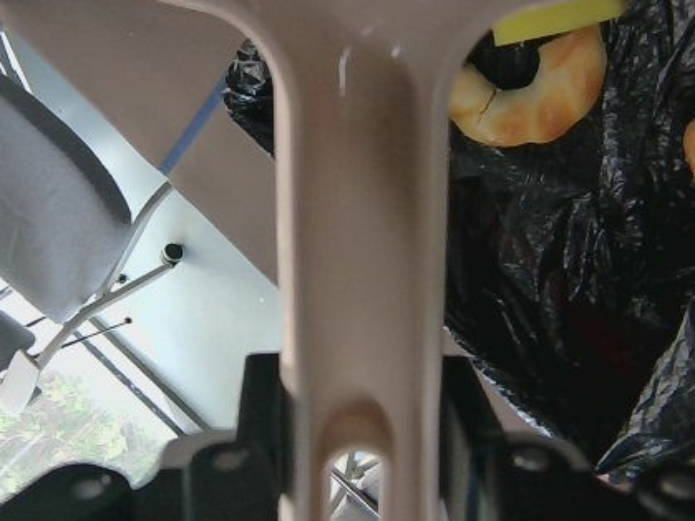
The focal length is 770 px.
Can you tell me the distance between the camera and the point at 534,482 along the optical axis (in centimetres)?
10.4

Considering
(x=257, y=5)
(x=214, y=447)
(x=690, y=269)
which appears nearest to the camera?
(x=214, y=447)

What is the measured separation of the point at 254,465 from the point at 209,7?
7.7cm

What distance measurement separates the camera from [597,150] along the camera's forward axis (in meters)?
0.42

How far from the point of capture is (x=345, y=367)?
140mm

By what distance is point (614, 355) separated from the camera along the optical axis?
462 mm

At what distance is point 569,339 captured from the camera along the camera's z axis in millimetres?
470

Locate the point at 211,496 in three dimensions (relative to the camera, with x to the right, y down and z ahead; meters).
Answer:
(-0.017, 0.030, 0.097)

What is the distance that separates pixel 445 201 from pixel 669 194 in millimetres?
314

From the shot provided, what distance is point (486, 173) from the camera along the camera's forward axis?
45.9 centimetres

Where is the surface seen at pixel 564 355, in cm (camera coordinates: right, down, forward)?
(13.0, 5.7, 47.2)

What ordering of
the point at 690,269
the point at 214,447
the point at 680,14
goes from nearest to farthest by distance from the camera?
1. the point at 214,447
2. the point at 680,14
3. the point at 690,269

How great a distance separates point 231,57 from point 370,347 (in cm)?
44.0

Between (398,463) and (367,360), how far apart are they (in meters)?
0.02

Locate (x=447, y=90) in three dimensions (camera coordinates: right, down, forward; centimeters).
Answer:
(1.7, -3.0, 13.4)

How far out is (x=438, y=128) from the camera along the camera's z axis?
0.14 m

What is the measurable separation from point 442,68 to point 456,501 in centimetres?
7.4

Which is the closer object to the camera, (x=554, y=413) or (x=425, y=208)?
(x=425, y=208)

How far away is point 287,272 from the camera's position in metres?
0.14

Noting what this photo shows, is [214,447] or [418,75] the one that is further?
[418,75]

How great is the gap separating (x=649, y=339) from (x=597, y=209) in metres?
0.08

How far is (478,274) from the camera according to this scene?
1.586 feet

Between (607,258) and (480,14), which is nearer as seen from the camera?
(480,14)
